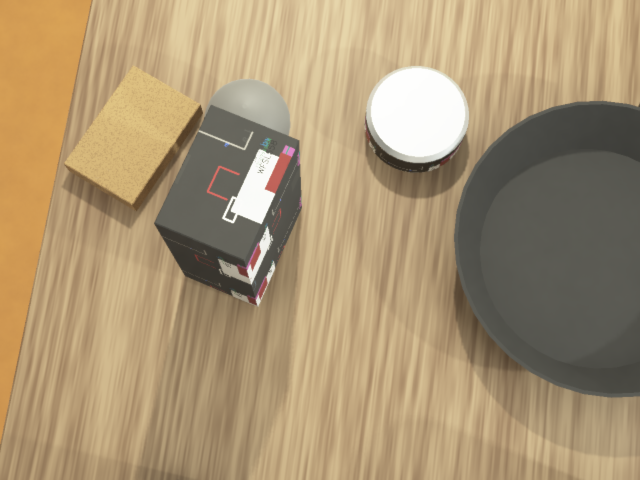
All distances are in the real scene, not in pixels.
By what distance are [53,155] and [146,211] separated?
1.027m

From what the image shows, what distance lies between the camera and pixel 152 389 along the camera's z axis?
80.3cm

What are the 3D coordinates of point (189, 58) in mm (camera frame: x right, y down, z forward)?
(-113, -158, 873)

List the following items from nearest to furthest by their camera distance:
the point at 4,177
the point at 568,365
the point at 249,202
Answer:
the point at 249,202, the point at 568,365, the point at 4,177

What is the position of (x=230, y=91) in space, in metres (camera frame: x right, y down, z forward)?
(-0.071, -0.118, 0.796)

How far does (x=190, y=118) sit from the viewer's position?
0.837 m

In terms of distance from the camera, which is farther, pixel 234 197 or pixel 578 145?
pixel 578 145

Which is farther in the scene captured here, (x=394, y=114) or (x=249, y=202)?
(x=394, y=114)

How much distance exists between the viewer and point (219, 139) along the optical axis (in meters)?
0.676

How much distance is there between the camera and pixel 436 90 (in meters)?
0.830

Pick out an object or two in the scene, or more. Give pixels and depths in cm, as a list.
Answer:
- box (233, 204): 66.5 cm

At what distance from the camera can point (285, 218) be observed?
30.19 inches

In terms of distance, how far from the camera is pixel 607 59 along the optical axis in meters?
0.875

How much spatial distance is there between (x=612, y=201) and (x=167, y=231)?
38.6 cm

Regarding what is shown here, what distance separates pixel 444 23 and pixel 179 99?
0.242 metres

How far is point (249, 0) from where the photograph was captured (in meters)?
0.887

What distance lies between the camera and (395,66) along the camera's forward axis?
0.872 m

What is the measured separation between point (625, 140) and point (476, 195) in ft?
0.456
